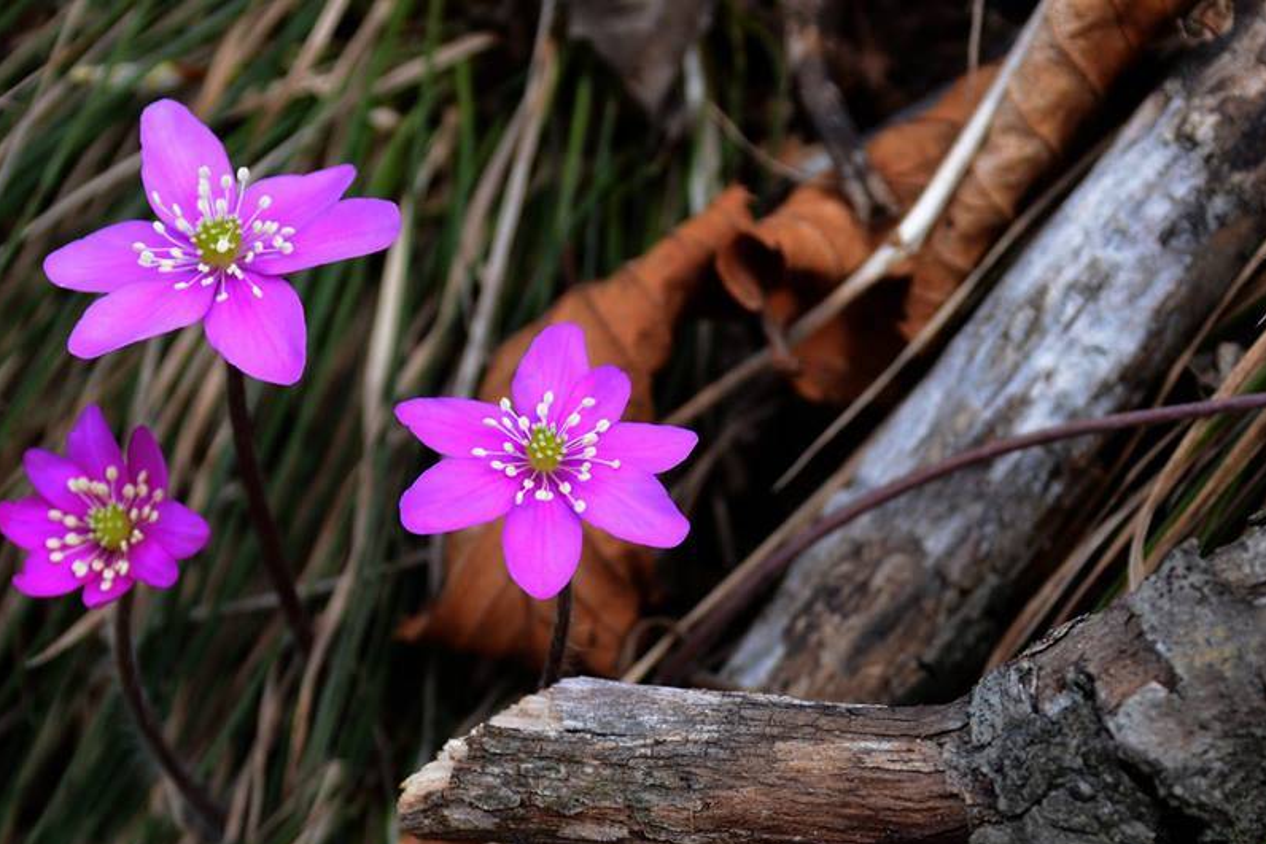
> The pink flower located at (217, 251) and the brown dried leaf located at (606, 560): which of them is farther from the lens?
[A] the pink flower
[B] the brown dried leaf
B
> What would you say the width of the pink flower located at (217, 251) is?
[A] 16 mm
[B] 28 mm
B
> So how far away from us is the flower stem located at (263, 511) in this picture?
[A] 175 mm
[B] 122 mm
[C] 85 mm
A
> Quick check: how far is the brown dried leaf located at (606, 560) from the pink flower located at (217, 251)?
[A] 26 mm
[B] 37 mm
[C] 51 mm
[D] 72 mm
C
